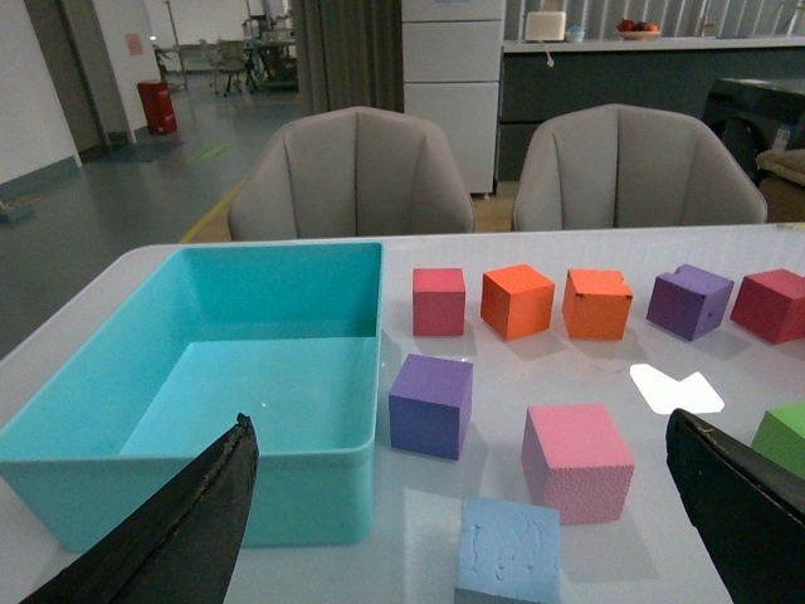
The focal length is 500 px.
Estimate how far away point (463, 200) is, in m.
0.953
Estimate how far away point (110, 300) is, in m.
0.691
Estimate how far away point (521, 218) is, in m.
0.964
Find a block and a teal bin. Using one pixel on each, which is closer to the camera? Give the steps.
Block: pixel (576, 459), depth: about 33.9 cm
Teal bin: pixel (264, 332), depth: about 60.3 cm
Comparison: 33.9 < 60.3
Answer: block
